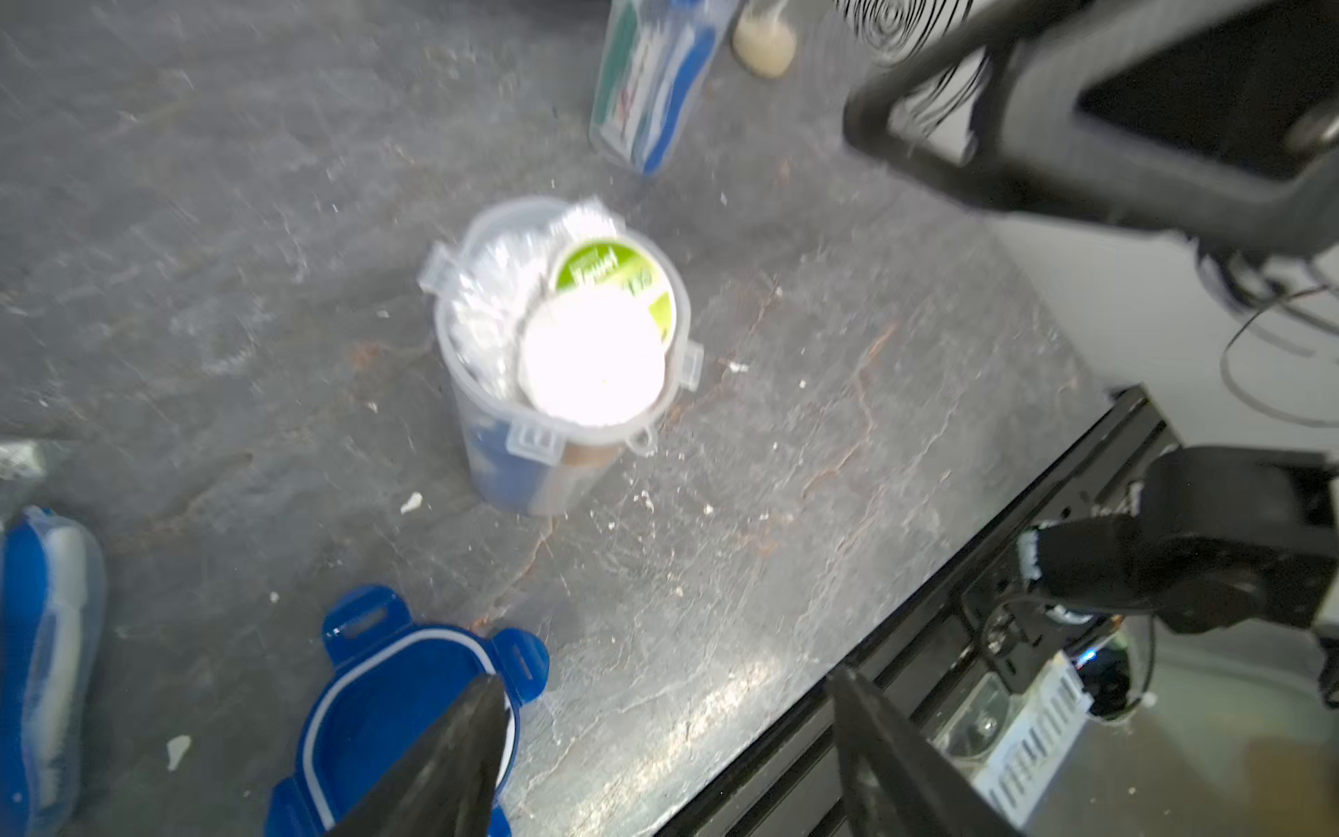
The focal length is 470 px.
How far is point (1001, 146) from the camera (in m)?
0.097
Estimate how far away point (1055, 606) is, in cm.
33.8
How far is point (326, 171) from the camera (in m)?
0.282
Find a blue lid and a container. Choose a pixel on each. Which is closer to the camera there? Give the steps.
Blue lid: at (406, 667), depth ≈ 21.1 cm
Container: at (662, 36), depth ≈ 28.3 cm
Compare the depths: 21.1 < 28.3
Closer: blue lid
